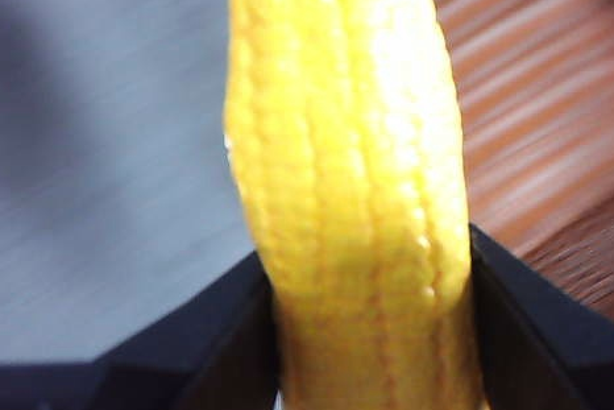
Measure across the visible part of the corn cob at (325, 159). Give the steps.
Actual size: about 3.9 cm
Endpoints: (231, 170), (461, 145)
Size in the image = sqrt((461 - 231)^2 + (170 - 145)^2) = 231 px
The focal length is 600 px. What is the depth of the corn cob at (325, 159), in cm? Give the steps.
Distance from the camera = focal length * actual size / size in the image = 600 * 3.9 / 231 = 10.1 cm
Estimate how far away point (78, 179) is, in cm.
31.5
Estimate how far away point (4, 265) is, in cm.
28.4
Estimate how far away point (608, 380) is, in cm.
7.8
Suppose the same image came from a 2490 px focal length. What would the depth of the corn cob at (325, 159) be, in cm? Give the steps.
Distance from the camera = focal length * actual size / size in the image = 2490 * 3.9 / 231 = 42.0 cm
